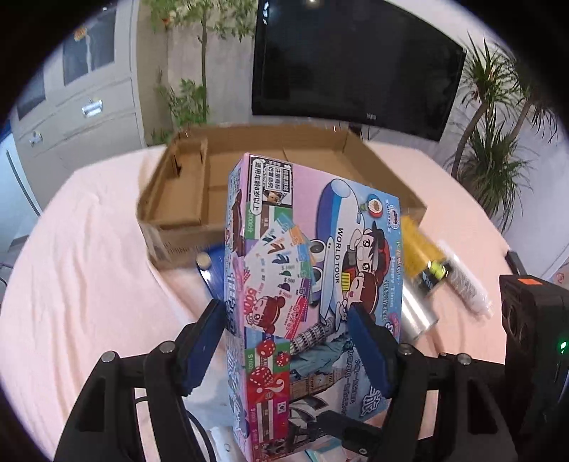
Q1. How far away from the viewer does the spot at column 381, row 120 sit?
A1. approx. 86.8cm

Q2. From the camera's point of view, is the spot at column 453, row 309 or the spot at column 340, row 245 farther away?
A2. the spot at column 453, row 309

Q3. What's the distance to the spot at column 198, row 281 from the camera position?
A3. approx. 26.7cm

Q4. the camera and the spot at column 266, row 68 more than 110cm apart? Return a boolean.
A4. false

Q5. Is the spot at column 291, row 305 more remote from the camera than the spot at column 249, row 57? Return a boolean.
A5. false

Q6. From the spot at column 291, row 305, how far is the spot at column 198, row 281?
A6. approx. 20.4cm

